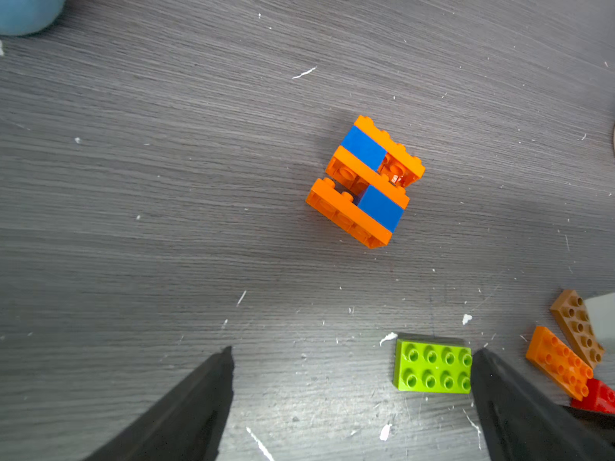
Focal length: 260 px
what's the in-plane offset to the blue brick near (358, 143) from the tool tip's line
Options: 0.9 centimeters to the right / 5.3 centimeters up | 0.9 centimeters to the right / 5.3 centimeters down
0.9 centimeters to the right / 5.3 centimeters up
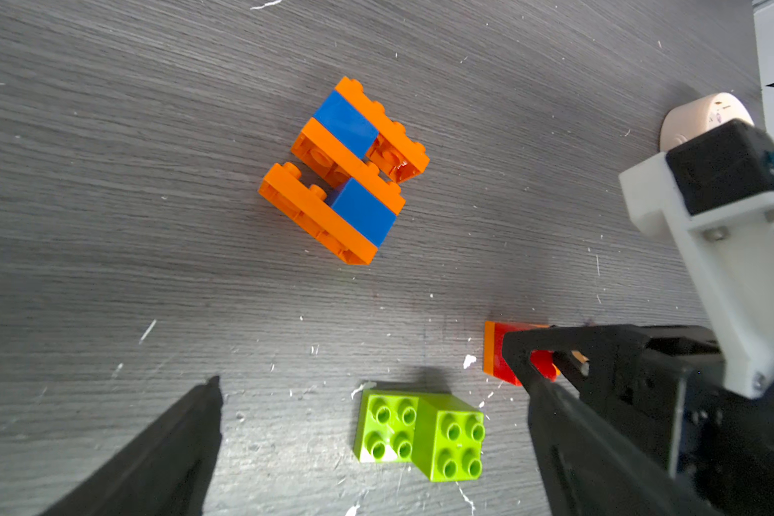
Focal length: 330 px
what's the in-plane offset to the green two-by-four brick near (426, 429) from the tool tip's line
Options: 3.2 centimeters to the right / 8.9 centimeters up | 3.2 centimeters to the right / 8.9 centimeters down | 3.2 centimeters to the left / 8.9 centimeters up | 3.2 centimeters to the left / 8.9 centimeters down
3.2 centimeters to the right / 8.9 centimeters down
